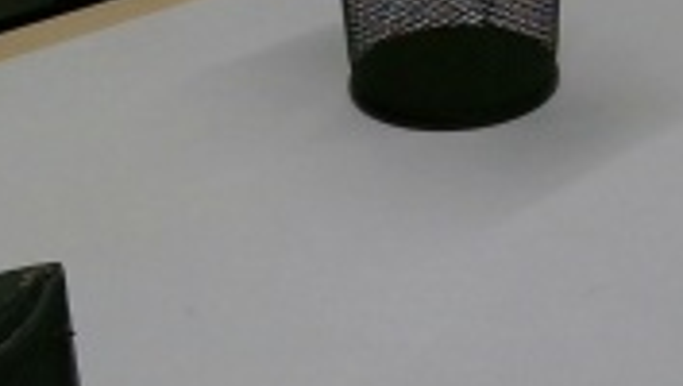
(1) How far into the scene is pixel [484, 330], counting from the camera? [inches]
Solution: 8.7 in.
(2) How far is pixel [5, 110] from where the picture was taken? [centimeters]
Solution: 37.4 cm.
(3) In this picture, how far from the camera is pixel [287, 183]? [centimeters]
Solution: 29.6 cm.
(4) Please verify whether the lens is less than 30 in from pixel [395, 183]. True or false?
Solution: True.
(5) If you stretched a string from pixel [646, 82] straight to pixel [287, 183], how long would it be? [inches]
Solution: 5.9 in.
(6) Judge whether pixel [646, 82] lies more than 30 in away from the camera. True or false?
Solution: False.
